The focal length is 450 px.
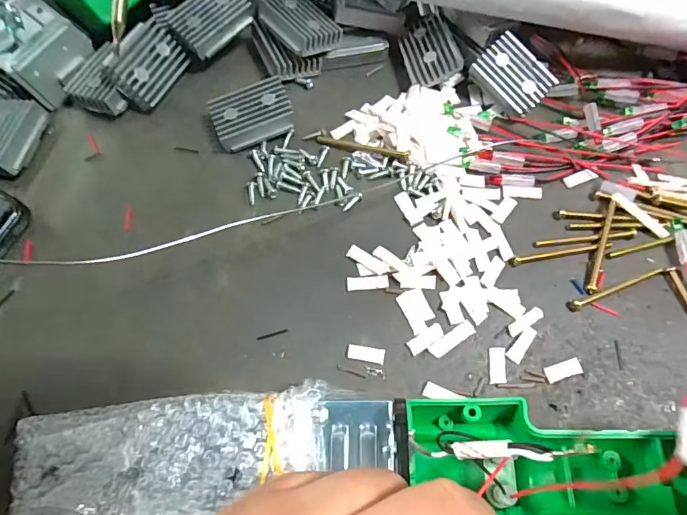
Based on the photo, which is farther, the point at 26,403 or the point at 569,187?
the point at 569,187

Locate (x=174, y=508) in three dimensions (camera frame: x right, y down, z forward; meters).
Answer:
(-0.064, 0.096, 0.176)

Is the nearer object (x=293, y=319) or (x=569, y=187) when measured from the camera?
(x=293, y=319)

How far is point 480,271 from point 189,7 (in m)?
0.235

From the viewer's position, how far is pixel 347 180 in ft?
0.857

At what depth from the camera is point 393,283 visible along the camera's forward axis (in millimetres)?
234

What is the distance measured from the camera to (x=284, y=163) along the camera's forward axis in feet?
0.871

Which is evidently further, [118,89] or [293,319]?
[118,89]

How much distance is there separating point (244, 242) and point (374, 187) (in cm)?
7.9

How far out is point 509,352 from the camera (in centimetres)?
21.9

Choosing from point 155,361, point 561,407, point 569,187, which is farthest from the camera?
point 569,187

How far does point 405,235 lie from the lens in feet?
0.808

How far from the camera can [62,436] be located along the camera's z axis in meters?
0.196

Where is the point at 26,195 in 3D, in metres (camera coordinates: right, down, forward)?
(-0.174, -0.034, 0.261)

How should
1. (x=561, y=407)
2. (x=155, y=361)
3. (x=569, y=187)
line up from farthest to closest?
(x=569, y=187)
(x=155, y=361)
(x=561, y=407)

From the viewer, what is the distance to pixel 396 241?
9.61 inches

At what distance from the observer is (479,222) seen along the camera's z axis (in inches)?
9.79

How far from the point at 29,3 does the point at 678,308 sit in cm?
41.5

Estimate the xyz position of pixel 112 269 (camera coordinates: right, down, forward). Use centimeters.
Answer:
(-12.2, 0.7, 24.7)

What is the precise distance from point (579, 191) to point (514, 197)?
0.132 ft

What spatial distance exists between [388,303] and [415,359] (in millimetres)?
31

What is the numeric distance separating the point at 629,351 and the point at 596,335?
0.017 meters

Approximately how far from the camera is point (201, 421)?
189mm
